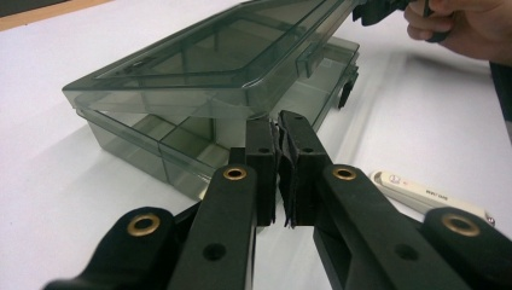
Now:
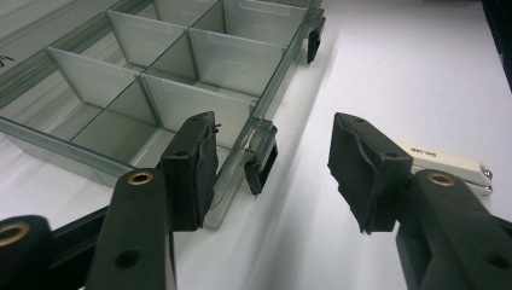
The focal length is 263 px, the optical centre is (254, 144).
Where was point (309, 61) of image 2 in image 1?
[340, 106]
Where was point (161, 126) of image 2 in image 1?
[214, 141]
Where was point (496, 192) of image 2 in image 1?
hidden
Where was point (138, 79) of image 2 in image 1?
[209, 102]
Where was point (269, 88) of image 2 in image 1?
[316, 124]
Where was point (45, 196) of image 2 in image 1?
[114, 185]
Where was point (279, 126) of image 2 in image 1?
hidden
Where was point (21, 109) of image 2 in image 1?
[97, 111]
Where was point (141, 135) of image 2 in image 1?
[199, 147]
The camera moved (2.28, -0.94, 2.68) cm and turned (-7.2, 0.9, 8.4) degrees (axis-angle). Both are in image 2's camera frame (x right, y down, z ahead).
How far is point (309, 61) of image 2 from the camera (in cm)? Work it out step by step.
Match in image 1: (340, 106)
Lens distortion: small
With the camera's turn undone = (340, 106) rotated by (7.2, -0.9, -8.4) degrees = (329, 60)
Disparity in x = 329 - 309 = 20 px
Pixels from centre = 329 - 254 = 75 px
Depth = (focal length × move right - pixels from centre × move ahead) / disparity = (263 × 2.28 - 75 × 2.68) / 20 = (599.64 - 201) / 20 = 398.64 / 20 = 19.9 cm
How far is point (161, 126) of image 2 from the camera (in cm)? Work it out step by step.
Match in image 1: (214, 141)
Lens distortion: small
With the camera's turn undone = (214, 141) rotated by (7.2, -0.9, -8.4) degrees = (207, 114)
Disparity in x = 207 - 161 = 46 px
Pixels from centre = 207 - 254 = -47 px
Depth = (focal length × move right - pixels from centre × move ahead) / disparity = (263 × 2.28 - (-47) × 2.68) / 46 = (599.64 - (-125.96)) / 46 = 725.6 / 46 = 15.8 cm
